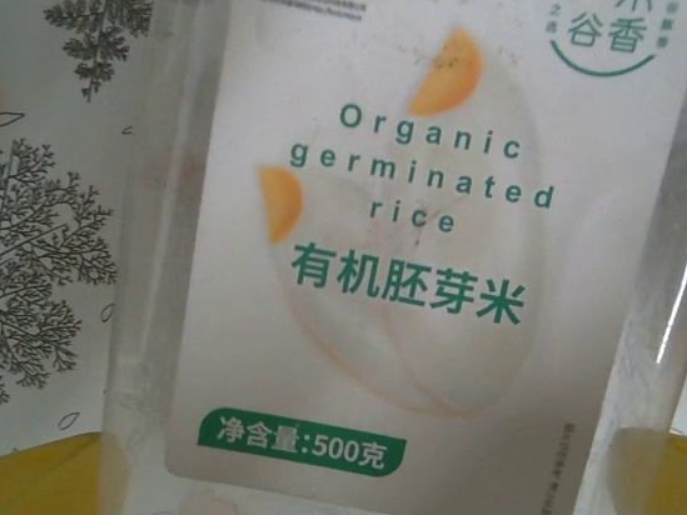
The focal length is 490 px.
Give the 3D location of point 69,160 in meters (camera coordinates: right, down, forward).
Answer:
(-0.069, -0.024, 0.124)

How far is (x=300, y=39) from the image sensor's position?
65mm

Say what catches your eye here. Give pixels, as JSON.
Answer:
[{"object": "clear bottle", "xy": [414, 226]}]

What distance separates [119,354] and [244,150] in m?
0.080

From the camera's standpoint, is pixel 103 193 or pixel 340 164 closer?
pixel 340 164

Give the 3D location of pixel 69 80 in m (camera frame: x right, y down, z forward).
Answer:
(-0.067, -0.043, 0.121)

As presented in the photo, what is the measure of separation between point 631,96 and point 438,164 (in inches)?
1.04

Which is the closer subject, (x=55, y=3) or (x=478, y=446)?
(x=478, y=446)

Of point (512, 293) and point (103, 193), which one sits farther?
point (103, 193)

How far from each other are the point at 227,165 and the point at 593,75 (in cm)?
5.0

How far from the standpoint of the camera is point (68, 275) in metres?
0.127

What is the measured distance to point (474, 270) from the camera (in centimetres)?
6.7

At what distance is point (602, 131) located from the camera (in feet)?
0.209

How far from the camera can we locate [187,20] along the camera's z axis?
112mm

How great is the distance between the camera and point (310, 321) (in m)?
0.069

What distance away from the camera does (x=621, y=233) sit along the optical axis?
0.065 metres

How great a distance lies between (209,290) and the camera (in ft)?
0.228
